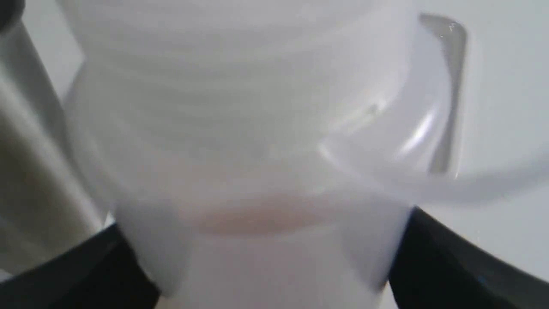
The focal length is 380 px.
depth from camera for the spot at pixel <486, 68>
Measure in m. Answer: 0.318 m
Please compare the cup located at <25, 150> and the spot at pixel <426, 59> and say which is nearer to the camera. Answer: The cup located at <25, 150>
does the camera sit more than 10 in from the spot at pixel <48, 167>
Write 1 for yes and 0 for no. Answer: 0
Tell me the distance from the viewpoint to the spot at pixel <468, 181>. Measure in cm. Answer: 24.0 cm
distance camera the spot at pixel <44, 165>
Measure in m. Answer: 0.165 m
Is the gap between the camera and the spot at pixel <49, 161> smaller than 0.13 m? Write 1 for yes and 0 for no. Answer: 0
